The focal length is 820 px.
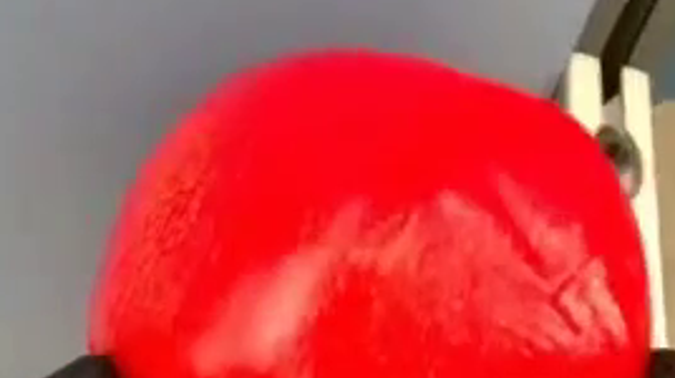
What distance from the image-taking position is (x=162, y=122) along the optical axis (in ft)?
0.449

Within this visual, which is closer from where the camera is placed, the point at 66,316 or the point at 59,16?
the point at 59,16

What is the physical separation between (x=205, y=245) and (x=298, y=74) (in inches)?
0.99

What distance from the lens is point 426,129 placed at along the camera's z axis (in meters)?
0.095

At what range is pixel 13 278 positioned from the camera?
0.472 ft

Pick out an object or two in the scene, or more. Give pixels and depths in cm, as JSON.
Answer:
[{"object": "red apple", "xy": [374, 326], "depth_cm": 9.0}]

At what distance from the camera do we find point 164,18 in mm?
129

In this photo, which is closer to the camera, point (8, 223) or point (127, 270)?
point (127, 270)

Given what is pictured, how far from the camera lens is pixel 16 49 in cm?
12.7

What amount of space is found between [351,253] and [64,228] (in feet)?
0.237

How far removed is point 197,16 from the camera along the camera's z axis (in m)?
0.130

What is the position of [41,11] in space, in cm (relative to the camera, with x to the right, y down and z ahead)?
(-4.5, -2.7, 12.5)

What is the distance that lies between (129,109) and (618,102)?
0.086m

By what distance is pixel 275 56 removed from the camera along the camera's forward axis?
5.35 inches

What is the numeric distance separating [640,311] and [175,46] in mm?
80

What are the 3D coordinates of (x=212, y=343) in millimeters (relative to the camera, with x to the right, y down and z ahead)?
(-14, 17, 90)

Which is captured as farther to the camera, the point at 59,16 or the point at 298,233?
the point at 59,16

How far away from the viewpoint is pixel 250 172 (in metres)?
0.095
